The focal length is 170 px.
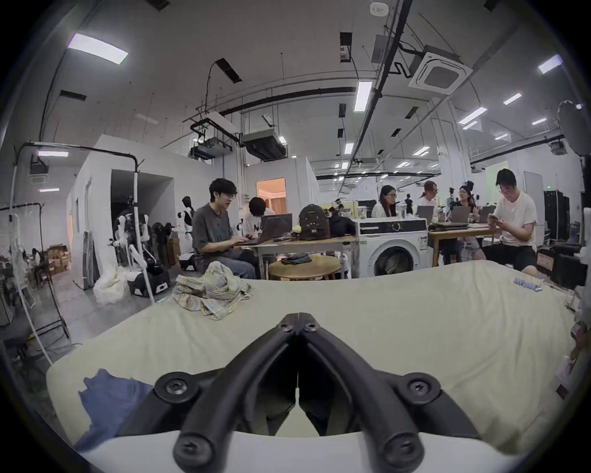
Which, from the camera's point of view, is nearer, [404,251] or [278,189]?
[404,251]

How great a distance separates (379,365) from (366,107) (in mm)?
4620

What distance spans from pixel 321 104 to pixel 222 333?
6929 mm

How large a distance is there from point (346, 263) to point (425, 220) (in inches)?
30.66

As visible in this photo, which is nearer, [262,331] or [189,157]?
[262,331]

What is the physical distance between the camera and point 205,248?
1320mm

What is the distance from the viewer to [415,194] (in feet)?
19.536

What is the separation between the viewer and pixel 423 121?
430.6 centimetres

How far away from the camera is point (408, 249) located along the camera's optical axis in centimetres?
116.1

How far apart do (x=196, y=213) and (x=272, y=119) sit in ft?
19.562

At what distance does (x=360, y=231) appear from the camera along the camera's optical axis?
122.4cm

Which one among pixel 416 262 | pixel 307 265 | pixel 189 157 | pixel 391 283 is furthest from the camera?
pixel 189 157

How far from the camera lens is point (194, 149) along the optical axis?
4.501m

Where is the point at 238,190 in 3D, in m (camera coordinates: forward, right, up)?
(5.678, -1.964, 1.610)

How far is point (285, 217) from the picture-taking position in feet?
5.250

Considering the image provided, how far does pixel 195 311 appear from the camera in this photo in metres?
0.583

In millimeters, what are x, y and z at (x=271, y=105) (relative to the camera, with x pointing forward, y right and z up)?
(4883, -823, 4523)

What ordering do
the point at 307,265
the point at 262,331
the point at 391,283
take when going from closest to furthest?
the point at 262,331 < the point at 391,283 < the point at 307,265

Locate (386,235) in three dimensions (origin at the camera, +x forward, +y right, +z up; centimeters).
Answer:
(117.4, 66.6, 1.4)

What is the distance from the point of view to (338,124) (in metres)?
6.102

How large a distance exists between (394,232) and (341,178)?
675.9 cm

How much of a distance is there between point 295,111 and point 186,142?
4.000 metres

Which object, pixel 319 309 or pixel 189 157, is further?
pixel 189 157
